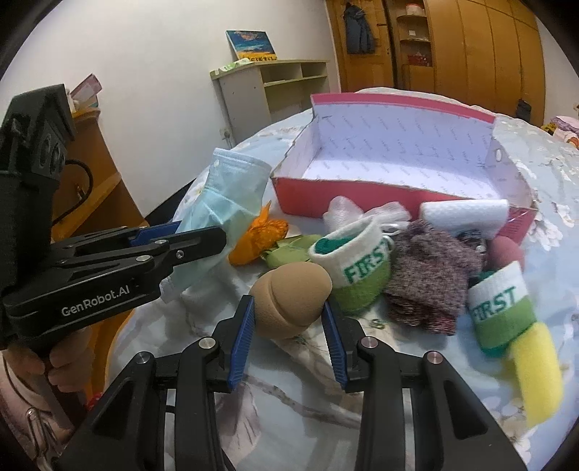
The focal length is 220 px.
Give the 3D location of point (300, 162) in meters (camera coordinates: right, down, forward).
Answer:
(0.013, -0.105, 0.274)

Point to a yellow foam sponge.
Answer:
(539, 377)

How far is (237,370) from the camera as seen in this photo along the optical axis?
0.070 metres

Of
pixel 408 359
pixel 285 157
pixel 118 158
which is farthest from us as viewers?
pixel 118 158

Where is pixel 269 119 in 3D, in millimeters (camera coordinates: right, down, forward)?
(-130, -801, 1284)

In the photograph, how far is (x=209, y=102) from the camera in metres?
1.236

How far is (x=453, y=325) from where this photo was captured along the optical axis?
10.9 cm

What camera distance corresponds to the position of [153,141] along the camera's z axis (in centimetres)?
104.0

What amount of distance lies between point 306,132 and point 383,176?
0.120 meters

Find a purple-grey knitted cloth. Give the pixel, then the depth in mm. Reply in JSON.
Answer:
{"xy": [431, 275], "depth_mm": 120}

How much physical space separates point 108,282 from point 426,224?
0.183 meters

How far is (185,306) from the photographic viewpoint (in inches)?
7.15

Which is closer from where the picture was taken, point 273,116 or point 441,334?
point 441,334

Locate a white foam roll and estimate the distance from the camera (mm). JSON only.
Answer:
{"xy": [467, 213], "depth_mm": 127}

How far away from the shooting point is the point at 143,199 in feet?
3.656

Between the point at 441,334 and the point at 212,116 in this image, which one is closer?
the point at 441,334

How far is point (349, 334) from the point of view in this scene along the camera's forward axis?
3.16 inches

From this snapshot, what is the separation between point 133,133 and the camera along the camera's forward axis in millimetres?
912

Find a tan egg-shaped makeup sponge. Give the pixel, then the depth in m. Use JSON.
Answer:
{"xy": [290, 297], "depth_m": 0.109}

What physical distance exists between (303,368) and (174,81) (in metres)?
1.549
